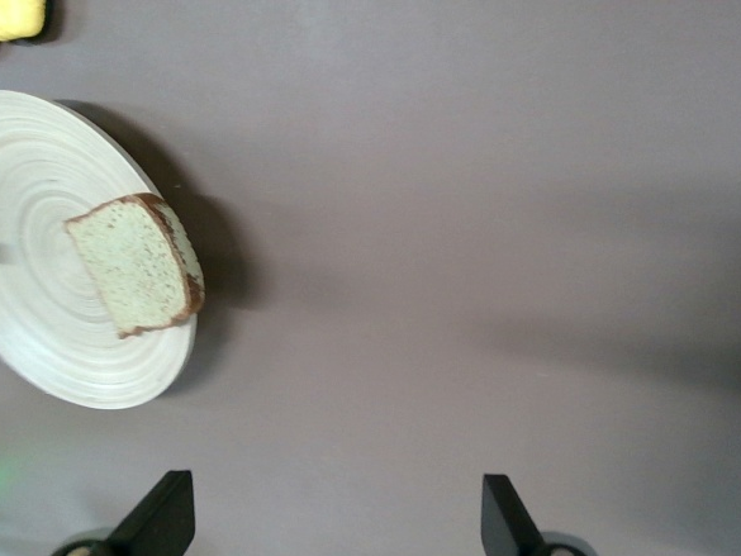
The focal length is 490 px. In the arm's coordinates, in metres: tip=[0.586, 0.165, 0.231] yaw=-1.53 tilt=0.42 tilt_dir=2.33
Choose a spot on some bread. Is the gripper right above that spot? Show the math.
Bread: at (133, 261)
Where the gripper would land: (454, 274)
Gap right in the picture: about -0.248 m
Gap up in the picture: about 0.005 m
Picture right, in the arm's axes = (cos(yaw), sin(yaw)) = (cos(-1.53), sin(-1.53)) = (0.041, -0.999)
Picture up, in the arm's axes = (-sin(yaw), cos(yaw)) = (0.999, 0.041)
Move = gap right * picture right + gap up * picture up = -0.248 * (0.041, -0.999) + 0.005 * (0.999, 0.041) = (-0.005, 0.248) m
Goal = tip + move = (0.586, 0.165) + (-0.005, 0.248) = (0.581, 0.413) m
Distance to move = sqrt((-0.005)^2 + 0.248^2) = 0.248 m
Lined up (within 0.02 m)? 0.248 >= 0.02, so no
